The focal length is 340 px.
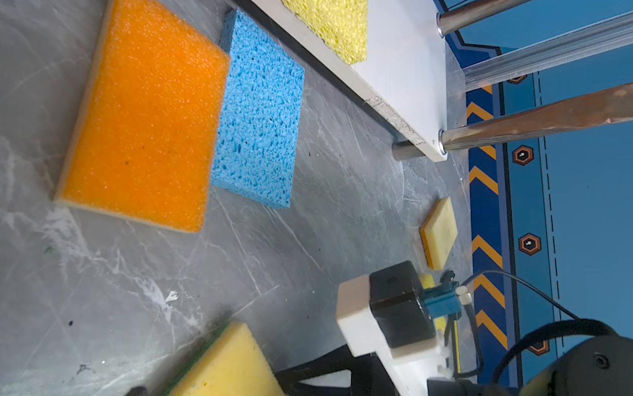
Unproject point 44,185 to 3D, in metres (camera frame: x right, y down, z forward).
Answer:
(-0.129, -0.005, 0.161)

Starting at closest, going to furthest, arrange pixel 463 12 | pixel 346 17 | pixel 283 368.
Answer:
1. pixel 346 17
2. pixel 283 368
3. pixel 463 12

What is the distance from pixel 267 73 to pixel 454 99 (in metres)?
0.612

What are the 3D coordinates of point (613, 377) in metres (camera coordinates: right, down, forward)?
(0.133, 0.075, 0.147)

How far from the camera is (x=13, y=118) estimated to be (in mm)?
155

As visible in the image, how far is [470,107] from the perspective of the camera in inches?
35.44

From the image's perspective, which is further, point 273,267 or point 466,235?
point 466,235

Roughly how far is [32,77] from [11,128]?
0.026 m

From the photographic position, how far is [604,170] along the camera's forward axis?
701 millimetres

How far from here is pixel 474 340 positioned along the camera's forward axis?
27.82 inches

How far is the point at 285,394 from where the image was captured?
0.253m

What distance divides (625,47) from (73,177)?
0.996 meters

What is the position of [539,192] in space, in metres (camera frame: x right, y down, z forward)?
(0.505, -0.010, 0.763)

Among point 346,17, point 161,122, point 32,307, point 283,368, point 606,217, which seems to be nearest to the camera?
point 32,307

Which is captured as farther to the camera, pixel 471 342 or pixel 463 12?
pixel 471 342

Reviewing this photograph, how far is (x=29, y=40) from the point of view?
0.163 metres

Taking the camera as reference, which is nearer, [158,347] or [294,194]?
[158,347]

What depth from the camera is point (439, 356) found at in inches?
7.29

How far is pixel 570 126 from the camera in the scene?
0.354 meters

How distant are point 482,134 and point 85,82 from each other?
1.275 feet

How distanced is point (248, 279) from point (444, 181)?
49.4 centimetres

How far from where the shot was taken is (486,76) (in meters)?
0.863

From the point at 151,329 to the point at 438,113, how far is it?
0.393 metres
